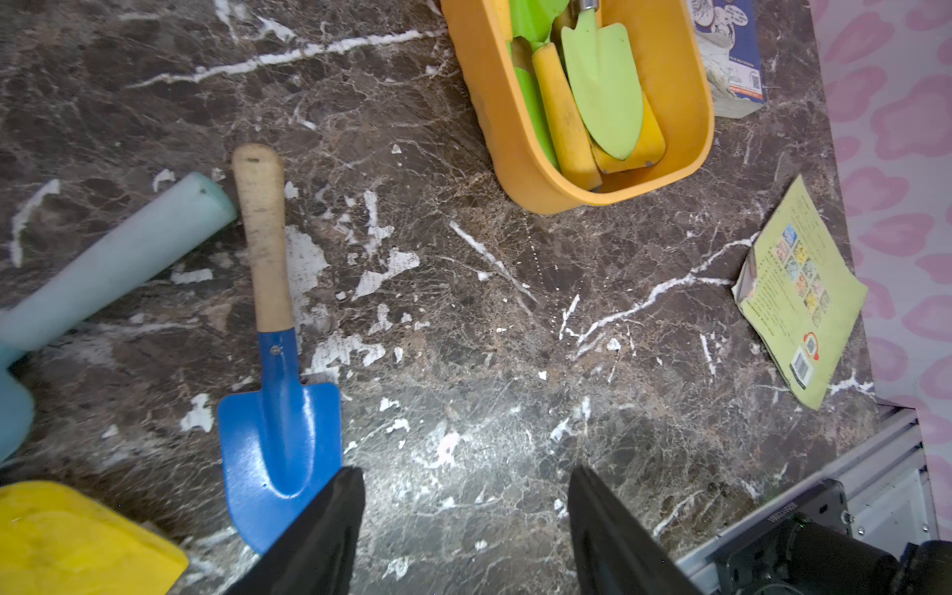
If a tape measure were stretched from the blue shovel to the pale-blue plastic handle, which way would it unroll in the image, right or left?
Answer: left
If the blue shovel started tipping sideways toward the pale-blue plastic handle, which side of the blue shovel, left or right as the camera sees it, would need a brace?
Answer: left
